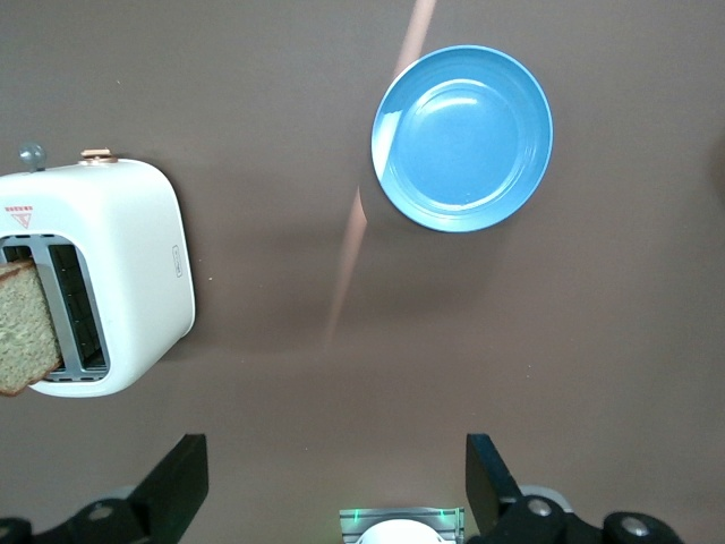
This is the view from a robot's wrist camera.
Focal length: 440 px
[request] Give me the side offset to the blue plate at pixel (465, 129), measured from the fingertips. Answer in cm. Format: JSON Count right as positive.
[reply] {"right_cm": 12.1}
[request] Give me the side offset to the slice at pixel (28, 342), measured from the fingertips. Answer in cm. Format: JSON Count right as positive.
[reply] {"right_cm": -29.8}
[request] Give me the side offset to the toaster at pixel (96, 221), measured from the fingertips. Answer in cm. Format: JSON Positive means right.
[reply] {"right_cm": -23.0}
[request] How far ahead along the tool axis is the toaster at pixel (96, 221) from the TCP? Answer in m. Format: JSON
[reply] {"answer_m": 0.230}
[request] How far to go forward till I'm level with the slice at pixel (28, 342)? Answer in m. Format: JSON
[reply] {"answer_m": 0.230}
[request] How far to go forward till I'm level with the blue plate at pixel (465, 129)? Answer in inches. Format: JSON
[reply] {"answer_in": 13.8}
